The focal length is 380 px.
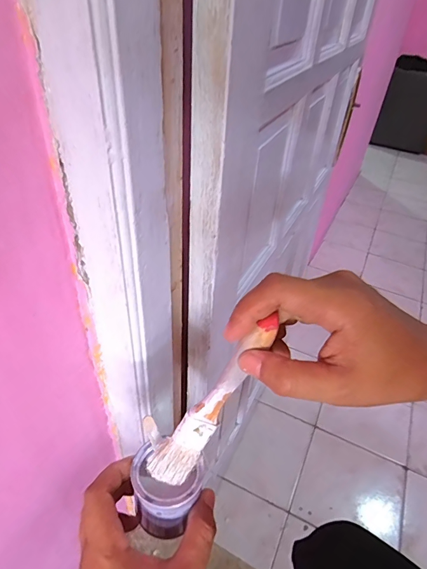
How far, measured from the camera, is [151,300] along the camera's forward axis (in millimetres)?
379

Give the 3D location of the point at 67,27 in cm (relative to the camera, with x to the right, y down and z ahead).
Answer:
(-8.7, -15.2, 22.4)

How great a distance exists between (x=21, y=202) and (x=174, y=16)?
0.587 feet

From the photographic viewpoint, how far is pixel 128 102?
0.823ft

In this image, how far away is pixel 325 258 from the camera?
2191 millimetres

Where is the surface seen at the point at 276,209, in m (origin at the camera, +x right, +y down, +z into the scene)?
(0.109, -0.130, 0.659)

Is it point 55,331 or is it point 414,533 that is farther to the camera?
point 414,533

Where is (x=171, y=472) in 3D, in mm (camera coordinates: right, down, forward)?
(-32, 142, 283)

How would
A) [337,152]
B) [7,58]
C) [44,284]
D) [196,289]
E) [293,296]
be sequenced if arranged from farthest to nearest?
[337,152]
[196,289]
[44,284]
[7,58]
[293,296]

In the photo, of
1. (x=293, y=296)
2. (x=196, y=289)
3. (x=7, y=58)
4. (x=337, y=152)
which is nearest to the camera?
(x=293, y=296)

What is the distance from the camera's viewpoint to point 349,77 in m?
0.867

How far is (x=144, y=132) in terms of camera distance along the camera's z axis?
11.02 inches

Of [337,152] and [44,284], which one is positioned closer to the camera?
[44,284]

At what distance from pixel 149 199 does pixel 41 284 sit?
121 mm

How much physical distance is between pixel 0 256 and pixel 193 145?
196mm

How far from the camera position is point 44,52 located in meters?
0.239

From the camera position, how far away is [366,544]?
21.32 inches

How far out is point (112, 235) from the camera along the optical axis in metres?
0.311

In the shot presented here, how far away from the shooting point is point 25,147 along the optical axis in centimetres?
27.0

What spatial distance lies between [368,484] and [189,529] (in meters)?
1.113

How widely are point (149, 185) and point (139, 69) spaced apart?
85 millimetres

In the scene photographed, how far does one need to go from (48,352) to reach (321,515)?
3.453ft
